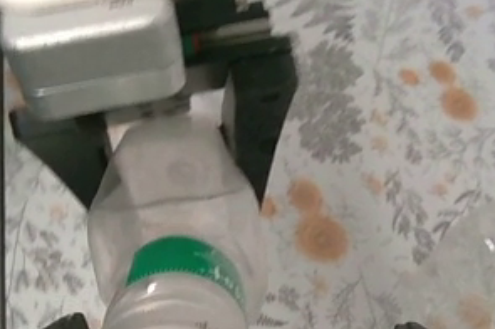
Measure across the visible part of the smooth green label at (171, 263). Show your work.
True size ≈ 3.2 cm
Edges: (134, 256), (240, 277)
Size in pixels = √((240 - 134)² + (277 - 256)²) = 108 px
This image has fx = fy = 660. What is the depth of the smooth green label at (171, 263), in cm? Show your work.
Depth = focal length × true size / size in pixels = 660 × 3.2 / 108 = 19.6 cm
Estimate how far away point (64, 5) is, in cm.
15.4
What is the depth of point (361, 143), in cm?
61.1
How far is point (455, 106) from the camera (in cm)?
65.3
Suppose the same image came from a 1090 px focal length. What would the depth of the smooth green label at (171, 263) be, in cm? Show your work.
Depth = focal length × true size / size in pixels = 1090 × 3.2 / 108 = 32.3 cm
